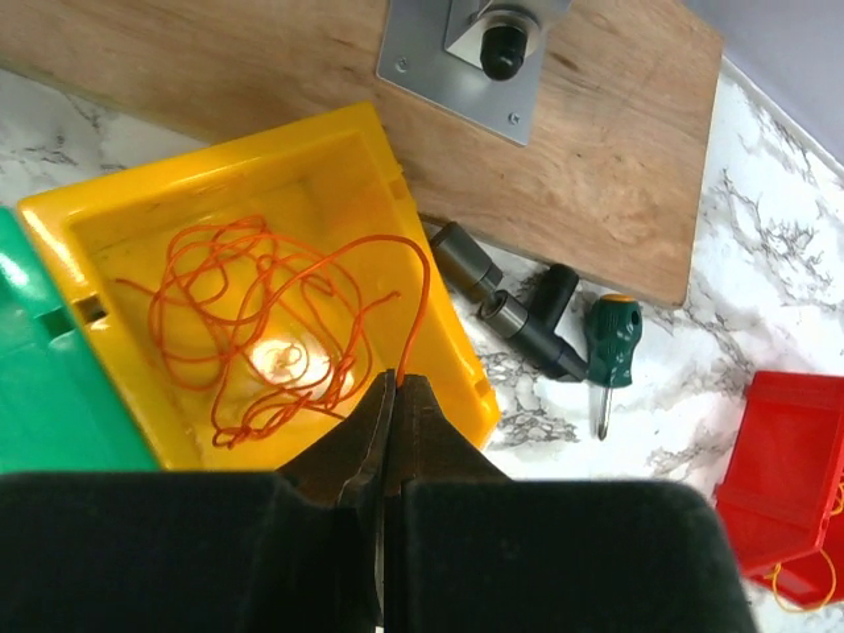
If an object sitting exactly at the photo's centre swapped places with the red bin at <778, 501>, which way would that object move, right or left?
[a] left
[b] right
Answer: [b]
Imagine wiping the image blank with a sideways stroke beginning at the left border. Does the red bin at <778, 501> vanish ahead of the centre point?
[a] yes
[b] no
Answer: [b]
